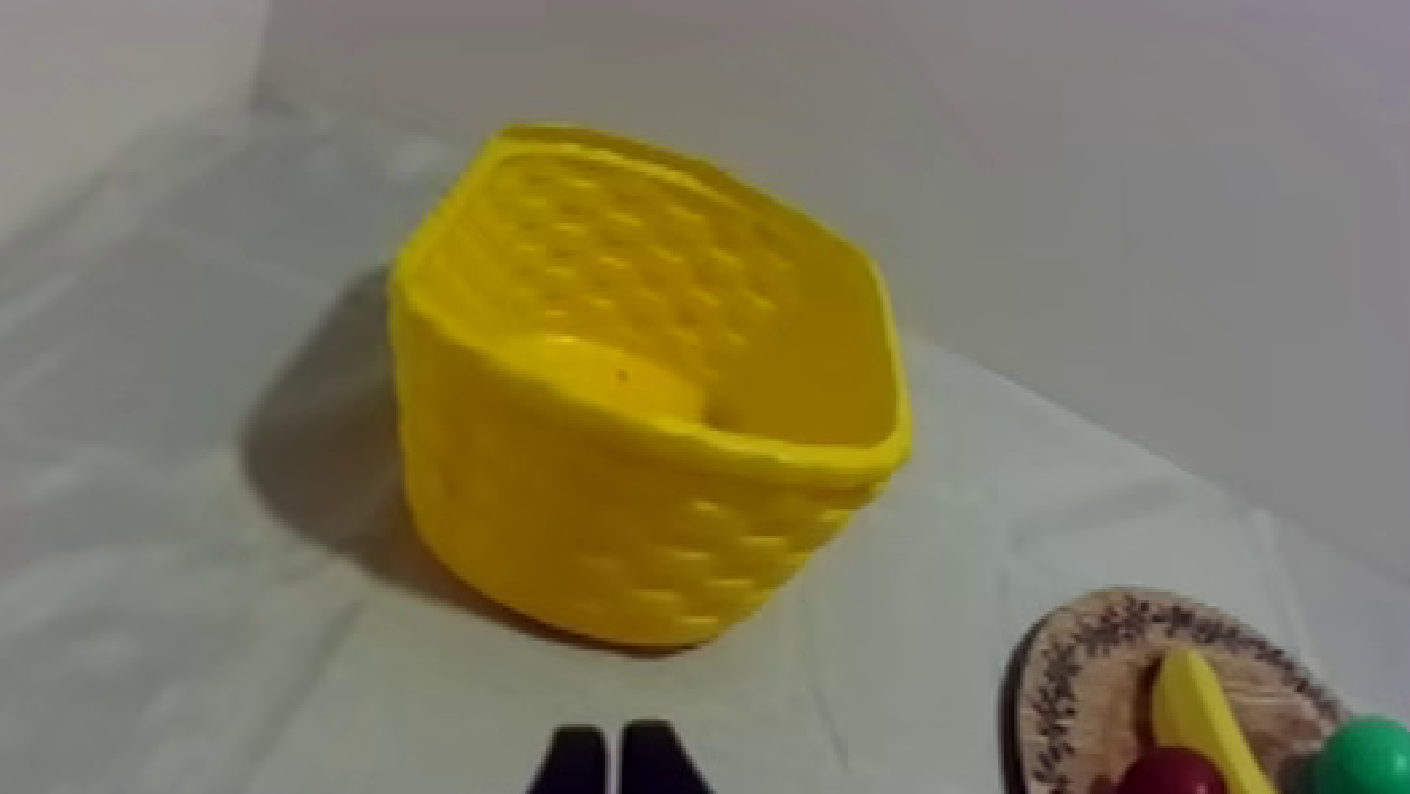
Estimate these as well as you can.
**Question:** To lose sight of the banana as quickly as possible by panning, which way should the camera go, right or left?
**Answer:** Left

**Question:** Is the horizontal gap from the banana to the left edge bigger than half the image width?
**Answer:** Yes

